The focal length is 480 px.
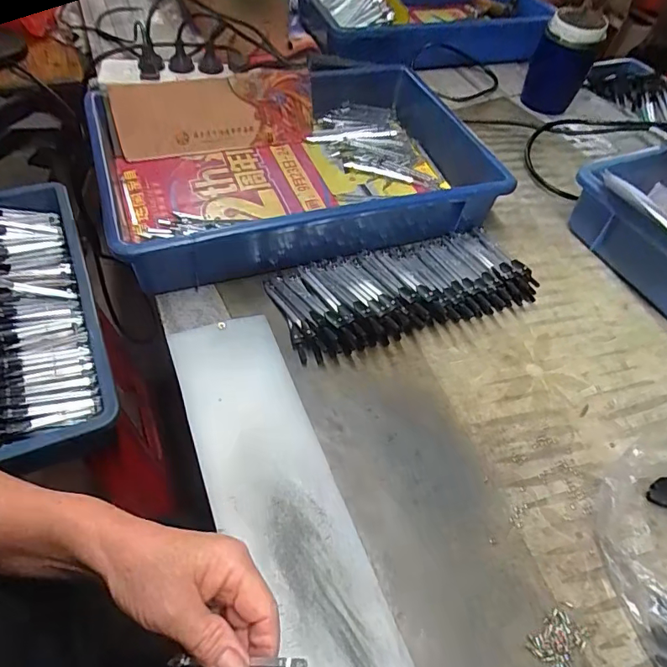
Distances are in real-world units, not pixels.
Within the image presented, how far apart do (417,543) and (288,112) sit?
0.522 metres

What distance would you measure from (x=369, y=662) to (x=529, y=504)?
0.174 meters

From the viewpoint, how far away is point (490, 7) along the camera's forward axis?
82.2 centimetres

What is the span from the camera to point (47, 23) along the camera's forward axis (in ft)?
2.912

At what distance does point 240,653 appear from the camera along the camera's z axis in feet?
0.849

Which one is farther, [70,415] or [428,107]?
[428,107]

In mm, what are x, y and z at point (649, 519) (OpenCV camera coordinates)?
(254, 149, 386)

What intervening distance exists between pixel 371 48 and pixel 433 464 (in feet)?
1.781

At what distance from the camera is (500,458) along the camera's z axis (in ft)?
1.345

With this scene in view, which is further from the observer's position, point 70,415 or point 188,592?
point 70,415

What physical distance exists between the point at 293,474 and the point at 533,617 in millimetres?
196

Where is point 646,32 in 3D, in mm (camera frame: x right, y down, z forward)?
(999, -962, 1536)

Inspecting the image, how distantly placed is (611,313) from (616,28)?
1492mm

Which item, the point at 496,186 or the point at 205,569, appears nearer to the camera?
the point at 205,569

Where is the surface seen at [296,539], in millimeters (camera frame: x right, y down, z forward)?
(-26, 147, 343)

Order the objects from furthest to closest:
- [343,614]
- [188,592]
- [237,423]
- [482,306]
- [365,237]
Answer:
[365,237] > [482,306] > [237,423] > [343,614] > [188,592]

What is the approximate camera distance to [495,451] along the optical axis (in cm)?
41.3

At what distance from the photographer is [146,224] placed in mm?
511

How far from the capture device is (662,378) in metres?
0.475

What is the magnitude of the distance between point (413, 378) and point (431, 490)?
0.347 ft

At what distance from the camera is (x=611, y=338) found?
1.646ft

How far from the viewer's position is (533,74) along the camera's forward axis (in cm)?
71.7

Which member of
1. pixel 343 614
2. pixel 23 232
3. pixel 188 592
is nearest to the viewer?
pixel 188 592
